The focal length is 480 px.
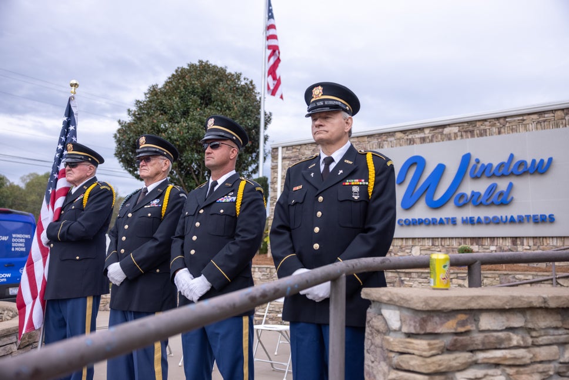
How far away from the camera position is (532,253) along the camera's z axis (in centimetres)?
280

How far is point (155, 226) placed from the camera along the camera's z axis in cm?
375

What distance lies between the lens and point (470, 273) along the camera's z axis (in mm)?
2678

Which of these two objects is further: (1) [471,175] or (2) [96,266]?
(1) [471,175]

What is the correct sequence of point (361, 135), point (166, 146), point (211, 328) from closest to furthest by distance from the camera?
point (211, 328)
point (166, 146)
point (361, 135)

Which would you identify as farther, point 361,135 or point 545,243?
point 361,135

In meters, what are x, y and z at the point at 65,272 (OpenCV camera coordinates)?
(-1.81, 0.68, 4.00)

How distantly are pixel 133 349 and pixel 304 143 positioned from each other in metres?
12.1

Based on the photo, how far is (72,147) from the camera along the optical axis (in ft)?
14.8

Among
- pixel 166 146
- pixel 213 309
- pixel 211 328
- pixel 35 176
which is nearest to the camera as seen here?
pixel 213 309

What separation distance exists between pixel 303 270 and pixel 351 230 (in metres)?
0.34

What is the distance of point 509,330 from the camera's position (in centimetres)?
223

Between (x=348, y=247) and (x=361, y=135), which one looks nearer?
(x=348, y=247)

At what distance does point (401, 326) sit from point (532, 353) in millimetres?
699

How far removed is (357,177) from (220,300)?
57.6 inches

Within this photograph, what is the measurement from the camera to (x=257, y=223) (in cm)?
318

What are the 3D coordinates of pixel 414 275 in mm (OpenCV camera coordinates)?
(2530, 1662, 9383)

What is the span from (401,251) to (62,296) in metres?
8.39

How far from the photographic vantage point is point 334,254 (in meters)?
2.51

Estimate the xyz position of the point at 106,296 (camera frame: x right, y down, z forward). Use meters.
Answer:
(-4.08, 2.44, 11.05)

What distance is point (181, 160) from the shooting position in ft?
56.2

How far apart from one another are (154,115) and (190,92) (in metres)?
1.50

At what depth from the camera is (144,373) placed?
131 inches
